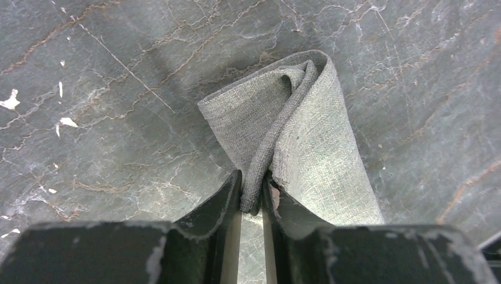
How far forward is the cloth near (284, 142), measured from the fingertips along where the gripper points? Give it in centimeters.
0.9 cm
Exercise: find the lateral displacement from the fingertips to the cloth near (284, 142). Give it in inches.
0.7 in to the right
